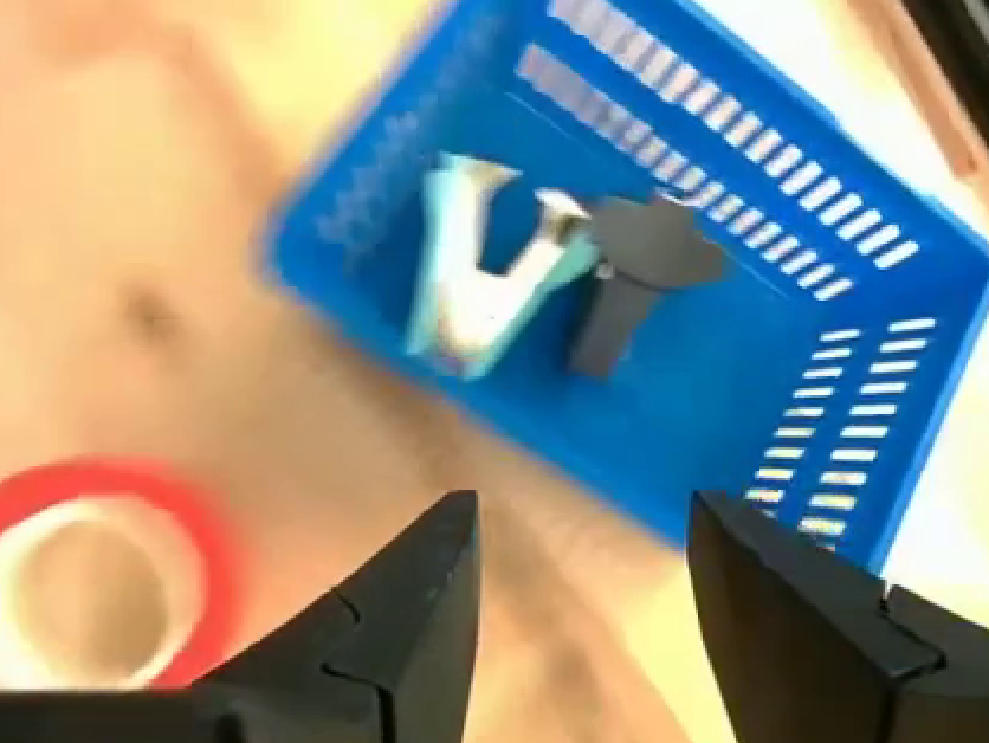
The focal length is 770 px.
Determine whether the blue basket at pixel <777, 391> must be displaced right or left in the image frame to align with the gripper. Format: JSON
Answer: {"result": "left"}
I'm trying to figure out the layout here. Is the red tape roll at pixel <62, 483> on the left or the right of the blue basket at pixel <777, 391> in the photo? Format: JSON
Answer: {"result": "left"}
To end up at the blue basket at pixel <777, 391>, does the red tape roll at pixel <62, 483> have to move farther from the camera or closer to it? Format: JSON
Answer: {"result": "farther"}
